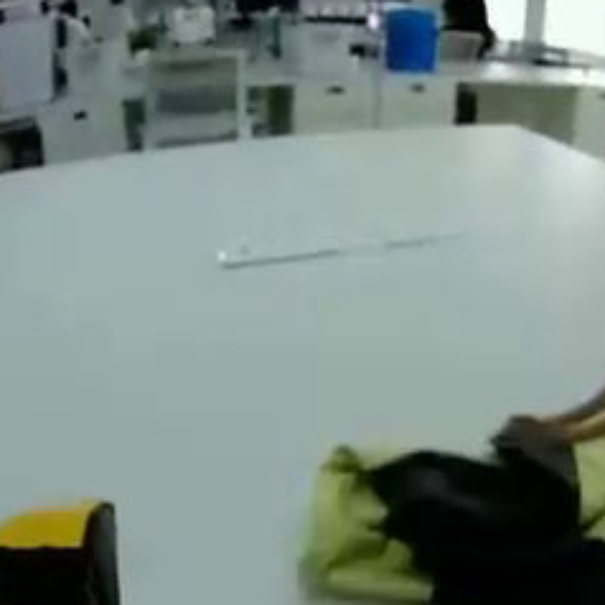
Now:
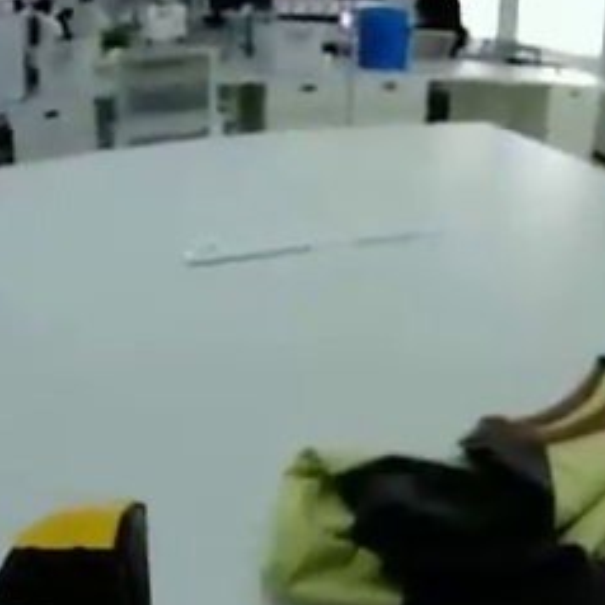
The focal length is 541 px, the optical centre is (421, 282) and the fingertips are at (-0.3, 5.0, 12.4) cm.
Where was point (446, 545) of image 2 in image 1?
[475, 538]
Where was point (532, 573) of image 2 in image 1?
[557, 566]
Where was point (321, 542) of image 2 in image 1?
[355, 534]
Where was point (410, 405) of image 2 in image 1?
[440, 403]
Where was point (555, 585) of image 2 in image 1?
[579, 579]
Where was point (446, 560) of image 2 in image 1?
[475, 553]
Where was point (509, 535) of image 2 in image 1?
[536, 529]
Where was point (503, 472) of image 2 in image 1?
[532, 469]
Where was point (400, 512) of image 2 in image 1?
[432, 506]
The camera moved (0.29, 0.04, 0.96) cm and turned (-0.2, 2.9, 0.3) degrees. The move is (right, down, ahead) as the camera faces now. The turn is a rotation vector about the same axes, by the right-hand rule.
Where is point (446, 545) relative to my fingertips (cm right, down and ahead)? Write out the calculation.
Match in image 1: (475, 538)
Lens distortion: large, but it has little effect on this depth
Corrected for the turn = (475, 538) rotated by (0.2, -2.9, -0.3) degrees = (449, 535)
Disparity in y = 535 - 545 = -10 px
Pixels from centre = 535 - 282 = 253 px
Depth = (focal length * move down - pixels from centre * move ahead) / disparity = (541 * 0.04 - 253 * 0.96) / (-10) = (21.64 - 242.88) / (-10) = -221.24 / (-10) = 22.1 cm
Right of the camera ~ 1.1 cm
Down from the camera ~ 11.7 cm
From the fingertips = (right, down, depth) - fingertips = (1.1, 11.7, 22.1) - (-0.3, 5.0, 12.4) = (1.4, 6.7, 9.7) cm
Between the fingers? no
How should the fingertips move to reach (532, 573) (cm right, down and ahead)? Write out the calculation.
Match in image 1: (557, 566)
Lens distortion: too large to triangulate
Depth ~ 20.9 cm
Right of the camera ~ 4.9 cm
Down from the camera ~ 12.7 cm
From the fingertips = (right, down, depth) - fingertips = (4.9, 12.7, 20.9) - (-0.3, 5.0, 12.4) = (5.2, 7.7, 8.5) cm
Between the fingers? no
